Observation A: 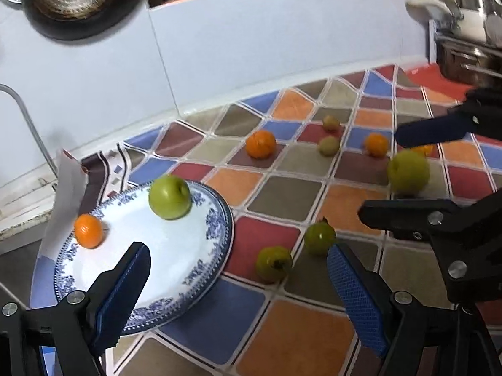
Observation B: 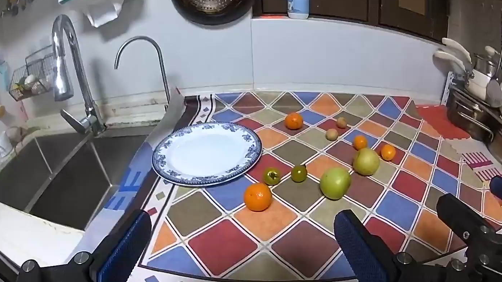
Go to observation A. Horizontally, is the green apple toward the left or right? left
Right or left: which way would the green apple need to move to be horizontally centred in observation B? left
